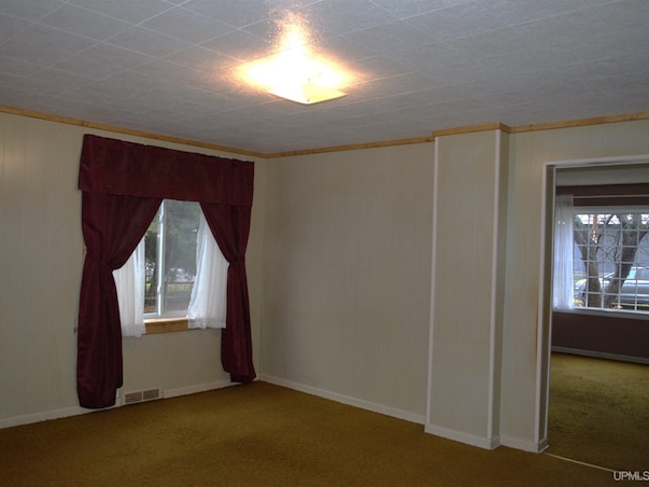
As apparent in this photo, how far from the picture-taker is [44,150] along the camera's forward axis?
458 cm

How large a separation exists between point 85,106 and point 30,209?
3.24 feet

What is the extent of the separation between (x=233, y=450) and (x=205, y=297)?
6.39 feet

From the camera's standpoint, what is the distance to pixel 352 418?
492 cm

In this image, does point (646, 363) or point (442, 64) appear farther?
point (646, 363)

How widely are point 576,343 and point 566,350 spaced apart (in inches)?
7.3

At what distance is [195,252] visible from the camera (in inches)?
224

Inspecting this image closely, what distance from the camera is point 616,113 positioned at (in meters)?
3.87

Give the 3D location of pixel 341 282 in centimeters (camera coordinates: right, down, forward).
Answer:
(17, 39, 552)

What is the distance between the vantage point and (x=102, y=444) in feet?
13.5

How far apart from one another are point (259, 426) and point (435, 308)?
1756 millimetres

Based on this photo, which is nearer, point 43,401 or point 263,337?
point 43,401

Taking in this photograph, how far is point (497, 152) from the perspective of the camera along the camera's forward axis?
4280 mm

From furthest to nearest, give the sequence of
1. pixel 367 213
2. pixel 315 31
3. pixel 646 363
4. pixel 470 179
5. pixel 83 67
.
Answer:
1. pixel 646 363
2. pixel 367 213
3. pixel 470 179
4. pixel 83 67
5. pixel 315 31

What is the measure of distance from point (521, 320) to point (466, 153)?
54.5 inches

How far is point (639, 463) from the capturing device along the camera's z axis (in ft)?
13.1

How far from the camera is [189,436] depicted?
14.3 feet

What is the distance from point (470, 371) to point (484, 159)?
1.66 m

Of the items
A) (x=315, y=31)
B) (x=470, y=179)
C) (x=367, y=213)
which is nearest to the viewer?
(x=315, y=31)

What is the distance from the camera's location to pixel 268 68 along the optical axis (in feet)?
10.5

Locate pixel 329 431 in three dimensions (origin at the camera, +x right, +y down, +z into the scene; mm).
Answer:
(45, 1542, 4566)

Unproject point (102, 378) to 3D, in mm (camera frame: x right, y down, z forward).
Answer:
(-1910, 1164, 4818)

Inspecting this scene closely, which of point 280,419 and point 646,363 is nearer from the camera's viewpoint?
point 280,419
